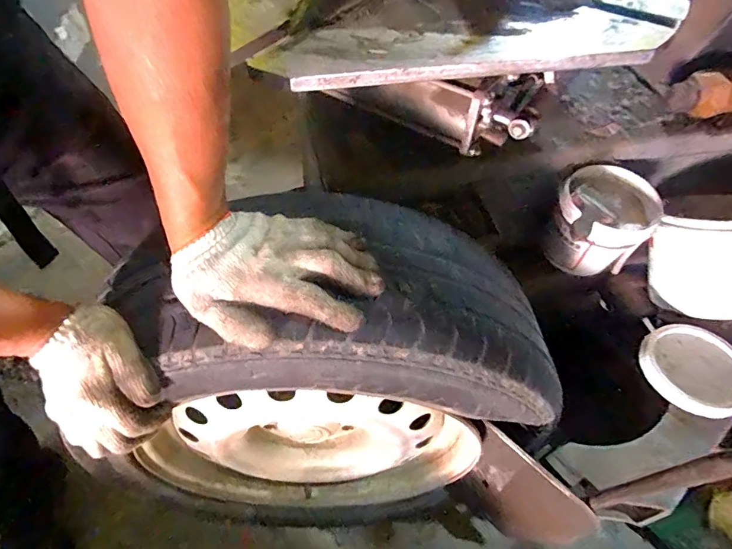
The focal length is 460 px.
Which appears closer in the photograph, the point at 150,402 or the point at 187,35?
the point at 187,35

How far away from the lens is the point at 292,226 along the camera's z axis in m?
0.390

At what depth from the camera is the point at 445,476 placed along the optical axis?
685 mm

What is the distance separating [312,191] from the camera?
0.675 metres

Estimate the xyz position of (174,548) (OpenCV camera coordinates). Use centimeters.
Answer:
(-36.0, 51.5, 83.4)

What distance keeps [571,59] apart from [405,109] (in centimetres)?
19.0

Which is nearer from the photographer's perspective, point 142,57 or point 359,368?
point 142,57

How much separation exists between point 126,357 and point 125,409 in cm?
4.4

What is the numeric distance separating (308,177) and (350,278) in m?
0.338

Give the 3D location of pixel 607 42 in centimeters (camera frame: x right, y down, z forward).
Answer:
(23.5, -22.8, 47.4)

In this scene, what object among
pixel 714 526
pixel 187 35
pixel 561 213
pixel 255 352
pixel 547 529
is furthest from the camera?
pixel 714 526

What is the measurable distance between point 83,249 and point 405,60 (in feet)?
3.593

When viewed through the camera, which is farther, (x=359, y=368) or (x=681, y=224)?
(x=681, y=224)

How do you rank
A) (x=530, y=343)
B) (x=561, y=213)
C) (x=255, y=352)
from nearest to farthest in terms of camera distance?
(x=255, y=352)
(x=530, y=343)
(x=561, y=213)

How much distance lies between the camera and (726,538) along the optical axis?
74.9cm

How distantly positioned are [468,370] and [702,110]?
618 millimetres

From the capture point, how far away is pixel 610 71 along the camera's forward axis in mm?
820

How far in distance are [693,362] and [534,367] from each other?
339 millimetres

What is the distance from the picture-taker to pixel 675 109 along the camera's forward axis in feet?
2.462

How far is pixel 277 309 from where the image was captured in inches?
14.28

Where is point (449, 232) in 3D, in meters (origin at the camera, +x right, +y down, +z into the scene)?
(0.090, -0.046, 0.513)

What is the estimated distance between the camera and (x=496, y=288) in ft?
1.641

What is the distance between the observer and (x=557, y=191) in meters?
0.671
